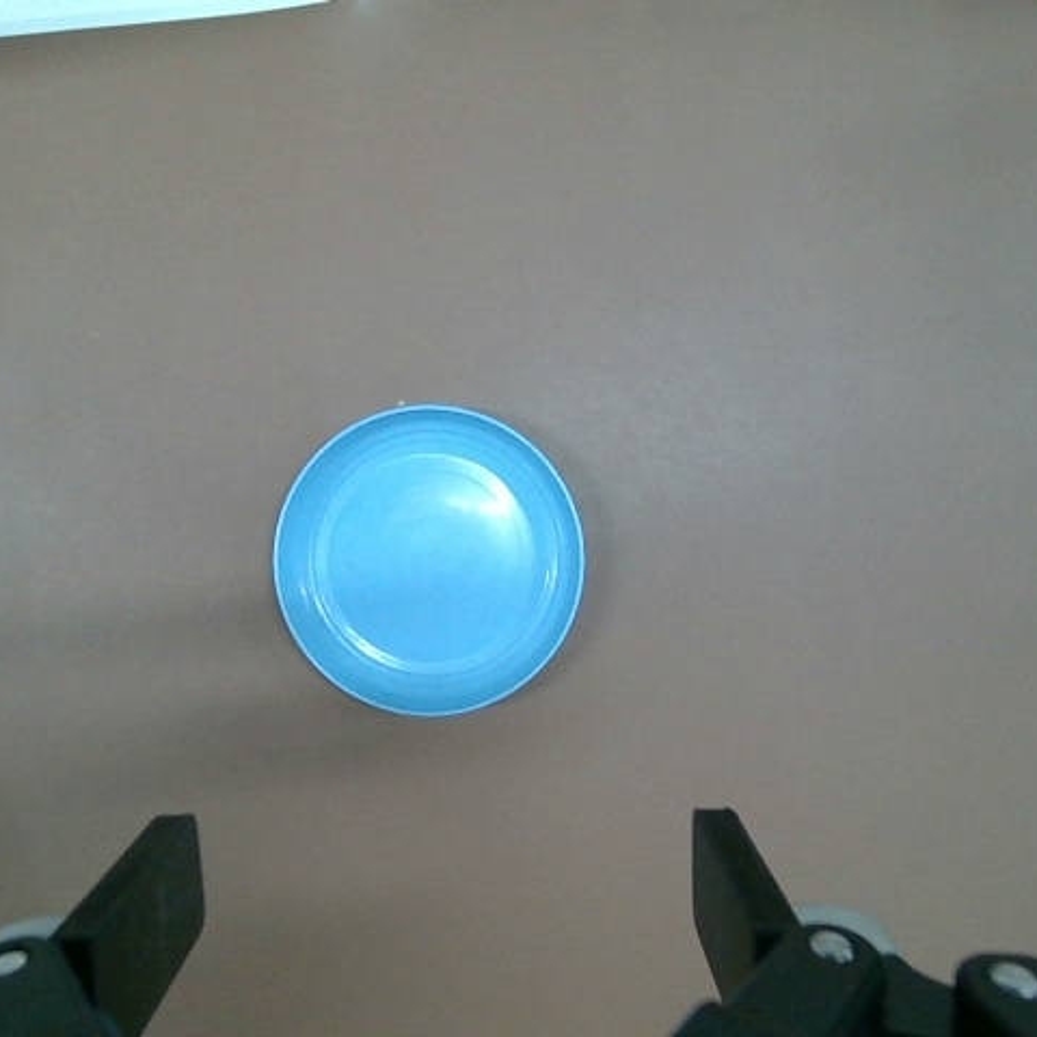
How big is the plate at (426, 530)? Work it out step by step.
Real size ≈ 19.8 cm
Edges: (275, 561), (584, 561)
Size in pixels = 584 - 275 = 309 px
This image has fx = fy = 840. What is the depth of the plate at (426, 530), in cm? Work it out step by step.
Depth = focal length * real size / size in pixels = 840 * 19.8 / 309 = 53.8 cm
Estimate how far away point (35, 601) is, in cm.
56.1
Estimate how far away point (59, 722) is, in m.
0.56
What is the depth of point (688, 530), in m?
0.55
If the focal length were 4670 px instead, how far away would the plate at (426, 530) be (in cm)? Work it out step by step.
Depth = focal length * real size / size in pixels = 4670 * 19.8 / 309 = 299.2 cm
